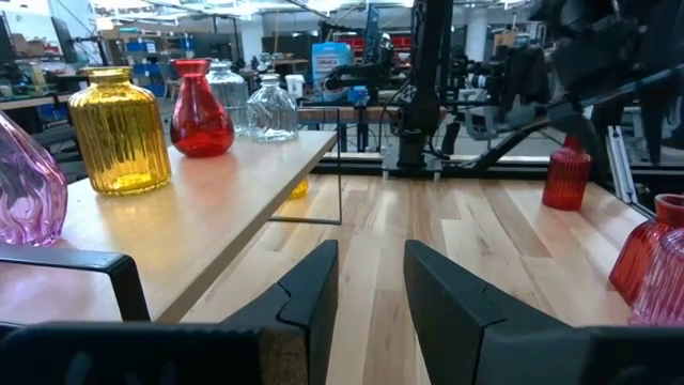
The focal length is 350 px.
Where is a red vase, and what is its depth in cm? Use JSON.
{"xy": [203, 133], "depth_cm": 36.7}
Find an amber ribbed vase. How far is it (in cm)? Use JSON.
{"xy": [112, 108], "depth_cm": 24.7}
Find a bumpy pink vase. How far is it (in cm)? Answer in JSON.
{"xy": [32, 178], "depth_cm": 18.6}
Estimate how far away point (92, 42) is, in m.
3.954
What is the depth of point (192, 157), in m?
0.376
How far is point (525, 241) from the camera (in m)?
0.480
